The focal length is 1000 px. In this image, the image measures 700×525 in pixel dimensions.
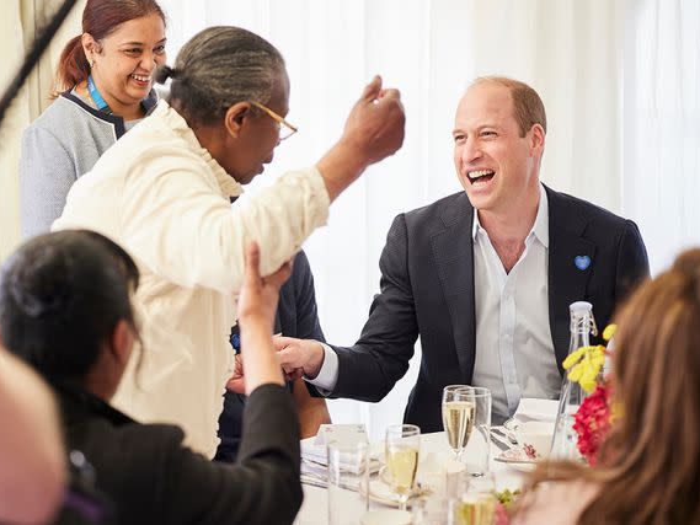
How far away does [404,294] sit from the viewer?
266 centimetres

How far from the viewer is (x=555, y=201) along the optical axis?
2657 millimetres

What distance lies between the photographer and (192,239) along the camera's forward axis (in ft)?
4.13

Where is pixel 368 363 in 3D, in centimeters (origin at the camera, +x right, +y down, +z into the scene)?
(5, 25, 251)

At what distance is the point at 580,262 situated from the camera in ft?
8.36

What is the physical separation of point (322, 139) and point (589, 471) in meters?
2.69

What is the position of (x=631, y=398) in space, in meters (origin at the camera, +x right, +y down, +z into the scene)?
(0.30, 0.15, 1.08)

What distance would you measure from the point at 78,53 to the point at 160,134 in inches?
63.2

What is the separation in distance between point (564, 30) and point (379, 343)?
6.20 feet

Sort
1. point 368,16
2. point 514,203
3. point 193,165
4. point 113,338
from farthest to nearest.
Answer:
point 368,16 → point 514,203 → point 193,165 → point 113,338

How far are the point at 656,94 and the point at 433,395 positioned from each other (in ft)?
6.65

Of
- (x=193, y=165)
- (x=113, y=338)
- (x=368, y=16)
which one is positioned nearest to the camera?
(x=113, y=338)

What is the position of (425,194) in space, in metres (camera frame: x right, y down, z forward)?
(0.29, -0.26, 3.85)

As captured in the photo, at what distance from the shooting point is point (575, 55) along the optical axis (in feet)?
12.9

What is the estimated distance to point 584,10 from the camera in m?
3.95

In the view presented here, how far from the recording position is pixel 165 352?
145 centimetres

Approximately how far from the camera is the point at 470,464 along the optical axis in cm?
181

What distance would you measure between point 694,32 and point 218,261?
328 centimetres

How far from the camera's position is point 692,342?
1.03 metres

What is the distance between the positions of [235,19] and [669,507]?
290 cm

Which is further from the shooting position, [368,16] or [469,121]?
[368,16]

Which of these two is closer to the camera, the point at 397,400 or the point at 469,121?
the point at 469,121

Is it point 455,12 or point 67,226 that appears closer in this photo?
point 67,226
